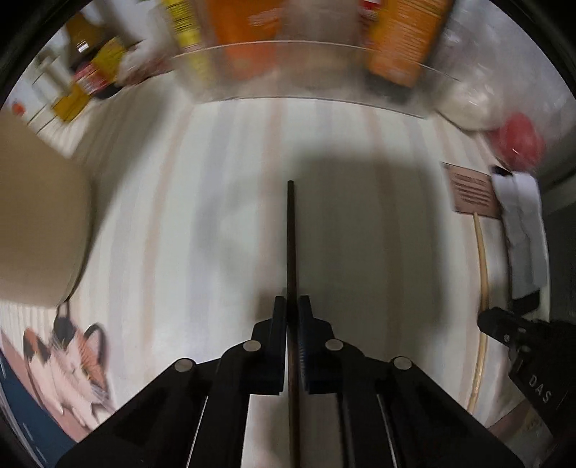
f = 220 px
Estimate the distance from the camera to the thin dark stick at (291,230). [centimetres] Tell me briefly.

The camera is 14.2cm from the thin dark stick at (291,230).

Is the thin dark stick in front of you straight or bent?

Straight

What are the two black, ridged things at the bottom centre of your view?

The gripper's fingers

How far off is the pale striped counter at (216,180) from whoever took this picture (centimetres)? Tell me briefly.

It's roughly 15.0cm from the lens.

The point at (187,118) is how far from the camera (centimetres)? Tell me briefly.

It's about 16.4cm away.

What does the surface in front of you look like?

Pale with faint stripes

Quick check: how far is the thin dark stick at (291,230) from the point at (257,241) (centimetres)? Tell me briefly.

It comes to 2.2cm.

